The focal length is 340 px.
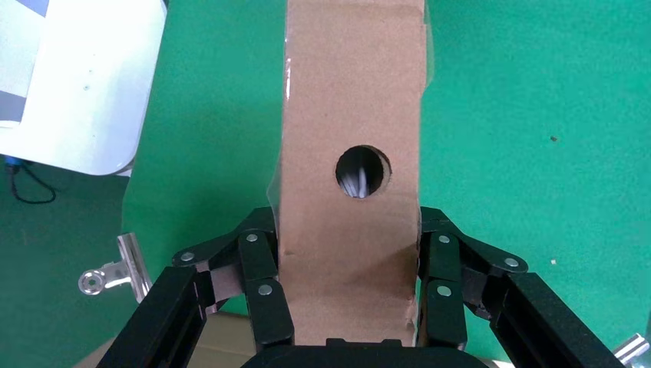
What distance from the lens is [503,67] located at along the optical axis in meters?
0.369

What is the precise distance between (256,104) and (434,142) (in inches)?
7.98

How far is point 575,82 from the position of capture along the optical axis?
1.204 ft

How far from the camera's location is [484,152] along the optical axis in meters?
0.369

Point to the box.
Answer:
[354, 115]

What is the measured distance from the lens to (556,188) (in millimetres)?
366

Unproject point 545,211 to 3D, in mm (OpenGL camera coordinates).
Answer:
(239, -27, -365)

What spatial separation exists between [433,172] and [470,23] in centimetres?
17.2

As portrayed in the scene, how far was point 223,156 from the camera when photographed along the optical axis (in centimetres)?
37.5

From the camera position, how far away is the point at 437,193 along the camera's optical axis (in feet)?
1.216

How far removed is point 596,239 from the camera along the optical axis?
0.363 meters

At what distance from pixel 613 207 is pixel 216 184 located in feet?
1.442

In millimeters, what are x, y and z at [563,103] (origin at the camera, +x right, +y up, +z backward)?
(261, 94, -367)

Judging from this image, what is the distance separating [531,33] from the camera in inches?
14.54

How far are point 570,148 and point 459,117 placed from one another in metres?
0.126
